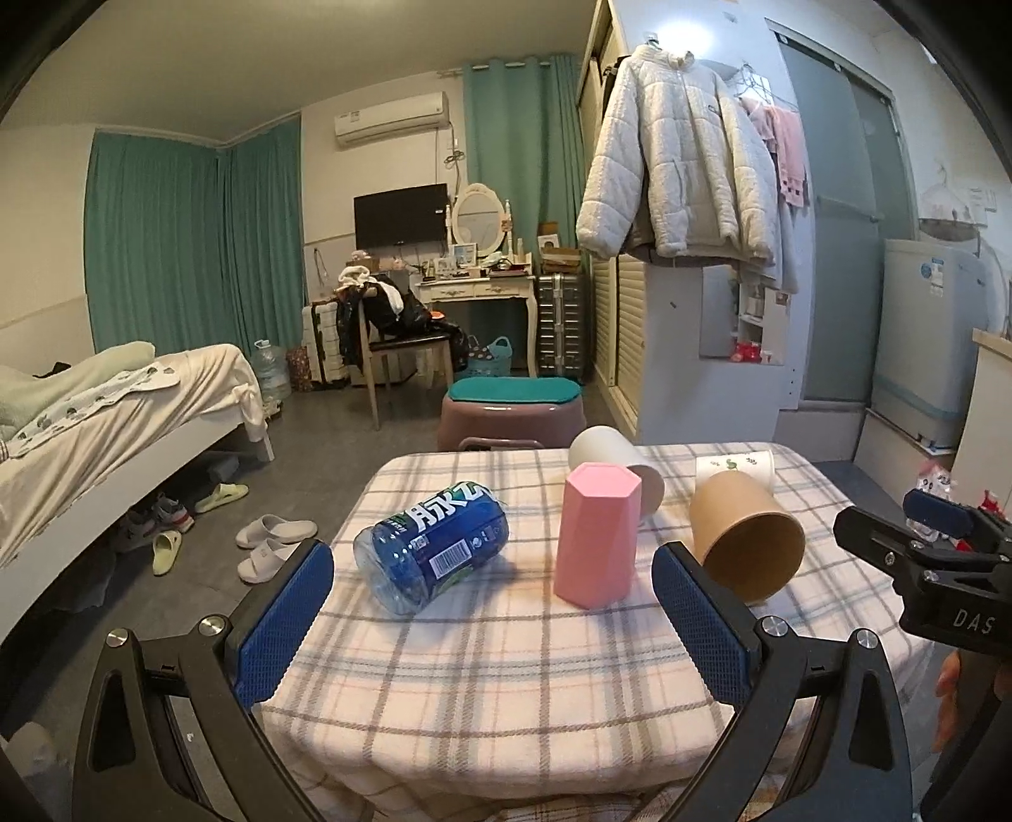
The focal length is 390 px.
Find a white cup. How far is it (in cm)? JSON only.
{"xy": [757, 463], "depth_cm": 30.7}
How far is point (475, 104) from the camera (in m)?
2.098
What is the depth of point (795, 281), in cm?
97.6
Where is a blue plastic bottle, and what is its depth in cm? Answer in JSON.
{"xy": [423, 549], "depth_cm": 25.5}
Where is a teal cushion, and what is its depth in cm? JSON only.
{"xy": [472, 389], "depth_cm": 91.5}
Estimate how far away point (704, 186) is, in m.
0.838
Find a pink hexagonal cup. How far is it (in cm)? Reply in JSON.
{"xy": [595, 560], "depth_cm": 25.0}
